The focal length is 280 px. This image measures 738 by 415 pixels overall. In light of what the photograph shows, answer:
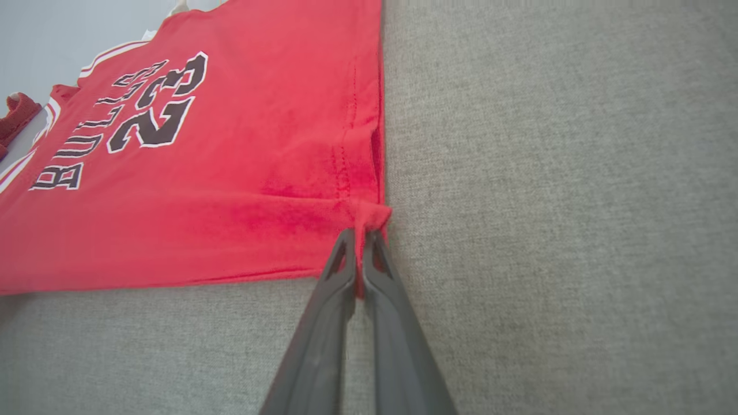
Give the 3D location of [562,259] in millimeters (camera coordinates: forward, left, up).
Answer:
(94, -65, -10)

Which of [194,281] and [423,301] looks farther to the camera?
[194,281]

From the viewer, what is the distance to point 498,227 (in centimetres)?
10.5

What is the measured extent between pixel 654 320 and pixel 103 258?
26.4 cm

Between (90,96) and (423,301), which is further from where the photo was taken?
(90,96)

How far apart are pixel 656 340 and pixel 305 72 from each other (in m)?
0.20

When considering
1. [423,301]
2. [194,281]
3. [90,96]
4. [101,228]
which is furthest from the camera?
[90,96]

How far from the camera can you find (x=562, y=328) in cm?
8.7

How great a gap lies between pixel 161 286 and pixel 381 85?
6.45 inches

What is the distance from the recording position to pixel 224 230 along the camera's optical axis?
0.484 ft

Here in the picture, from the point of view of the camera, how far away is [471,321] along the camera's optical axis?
9.7cm

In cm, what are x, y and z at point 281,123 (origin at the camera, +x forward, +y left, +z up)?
(16.3, 5.1, 6.1)

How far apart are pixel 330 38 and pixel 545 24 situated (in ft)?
0.41

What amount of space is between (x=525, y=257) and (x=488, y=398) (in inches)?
1.88

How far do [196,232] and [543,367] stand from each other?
0.17m

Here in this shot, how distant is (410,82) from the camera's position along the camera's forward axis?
5.78 inches

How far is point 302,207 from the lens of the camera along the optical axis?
0.13 m

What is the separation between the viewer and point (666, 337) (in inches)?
3.05

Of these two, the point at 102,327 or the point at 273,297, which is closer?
the point at 273,297

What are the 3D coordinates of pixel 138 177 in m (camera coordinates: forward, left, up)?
(0.185, 0.155, 0.034)

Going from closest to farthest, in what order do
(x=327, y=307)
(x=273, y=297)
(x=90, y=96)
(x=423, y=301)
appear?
(x=327, y=307)
(x=423, y=301)
(x=273, y=297)
(x=90, y=96)

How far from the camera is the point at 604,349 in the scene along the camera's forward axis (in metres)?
0.08

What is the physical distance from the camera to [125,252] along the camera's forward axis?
165mm
